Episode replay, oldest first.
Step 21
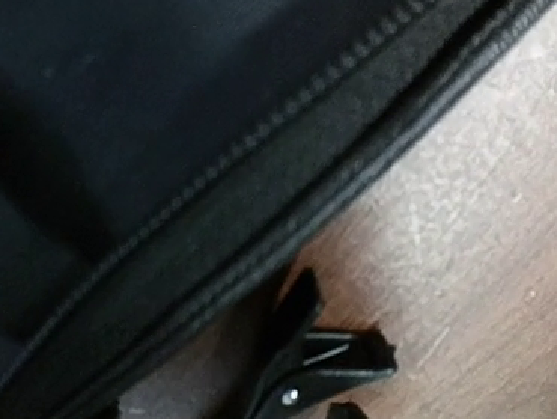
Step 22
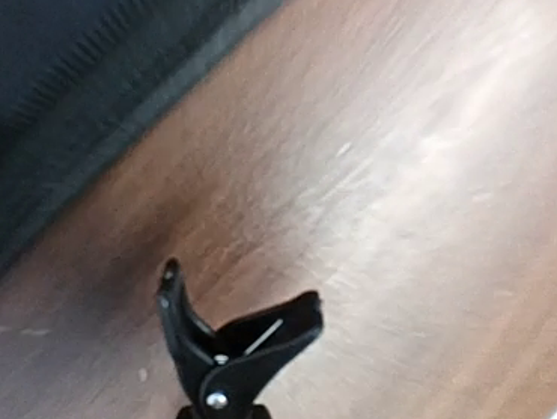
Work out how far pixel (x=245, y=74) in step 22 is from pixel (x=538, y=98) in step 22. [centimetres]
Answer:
8.5
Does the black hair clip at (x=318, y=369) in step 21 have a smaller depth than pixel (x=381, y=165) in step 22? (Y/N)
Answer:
Y
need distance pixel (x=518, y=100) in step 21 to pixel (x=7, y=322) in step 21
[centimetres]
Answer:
10.3
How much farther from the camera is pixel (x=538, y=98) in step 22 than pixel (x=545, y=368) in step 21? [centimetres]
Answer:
2.4
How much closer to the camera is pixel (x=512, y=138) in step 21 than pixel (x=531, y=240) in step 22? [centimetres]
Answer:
5.1
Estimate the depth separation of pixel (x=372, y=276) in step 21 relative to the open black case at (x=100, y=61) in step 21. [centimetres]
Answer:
3.0
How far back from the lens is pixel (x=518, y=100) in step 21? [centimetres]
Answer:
9.0
